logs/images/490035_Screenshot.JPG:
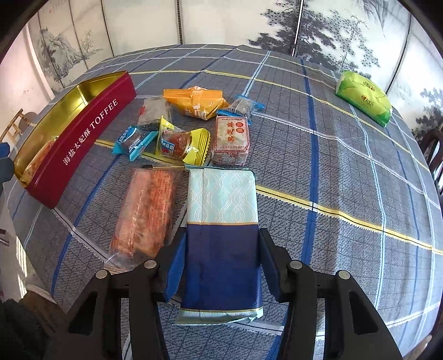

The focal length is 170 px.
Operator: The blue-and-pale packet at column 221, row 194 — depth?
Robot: 12.4 cm
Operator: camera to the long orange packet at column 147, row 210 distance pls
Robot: 11.6 cm
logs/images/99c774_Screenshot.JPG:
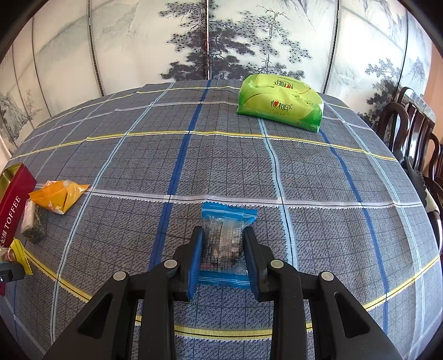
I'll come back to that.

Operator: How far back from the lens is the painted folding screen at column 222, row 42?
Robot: 41.0 cm
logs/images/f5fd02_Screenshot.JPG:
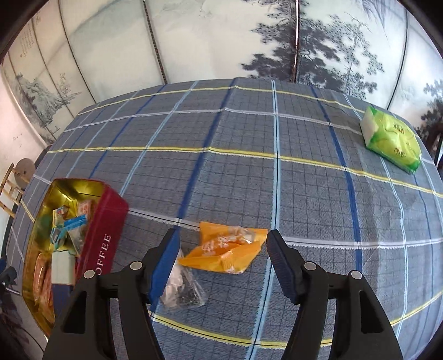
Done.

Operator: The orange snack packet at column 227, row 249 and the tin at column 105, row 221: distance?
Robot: 13.5 cm
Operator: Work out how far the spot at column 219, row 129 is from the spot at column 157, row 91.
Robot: 29.2 cm
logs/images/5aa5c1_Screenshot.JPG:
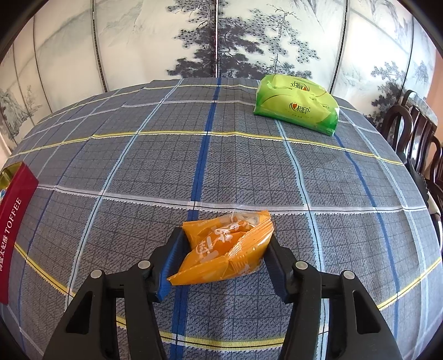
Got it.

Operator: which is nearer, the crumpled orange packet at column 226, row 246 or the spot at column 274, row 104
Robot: The crumpled orange packet at column 226, row 246
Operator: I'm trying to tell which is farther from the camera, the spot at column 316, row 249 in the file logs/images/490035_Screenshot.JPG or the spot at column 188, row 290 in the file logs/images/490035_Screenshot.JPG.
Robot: The spot at column 316, row 249 in the file logs/images/490035_Screenshot.JPG
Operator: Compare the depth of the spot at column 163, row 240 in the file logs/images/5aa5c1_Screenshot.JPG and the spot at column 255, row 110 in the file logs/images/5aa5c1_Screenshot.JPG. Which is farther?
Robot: The spot at column 255, row 110 in the file logs/images/5aa5c1_Screenshot.JPG
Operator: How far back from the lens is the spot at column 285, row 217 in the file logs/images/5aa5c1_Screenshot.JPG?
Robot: 13.6 cm
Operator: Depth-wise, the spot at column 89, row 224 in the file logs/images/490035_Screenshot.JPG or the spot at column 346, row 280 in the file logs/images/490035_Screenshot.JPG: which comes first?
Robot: The spot at column 346, row 280 in the file logs/images/490035_Screenshot.JPG
